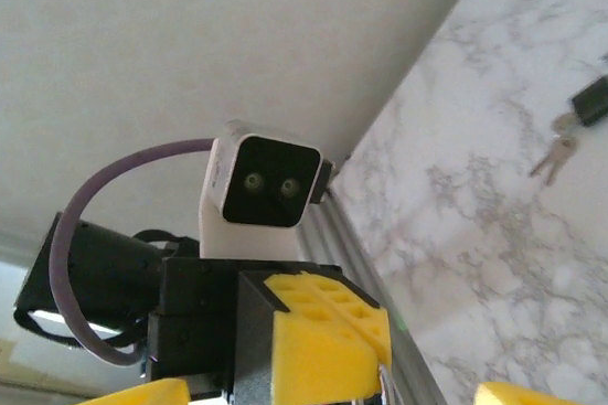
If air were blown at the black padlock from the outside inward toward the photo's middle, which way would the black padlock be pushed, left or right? left
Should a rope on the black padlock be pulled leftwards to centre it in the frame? yes
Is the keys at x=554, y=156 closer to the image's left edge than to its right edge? no
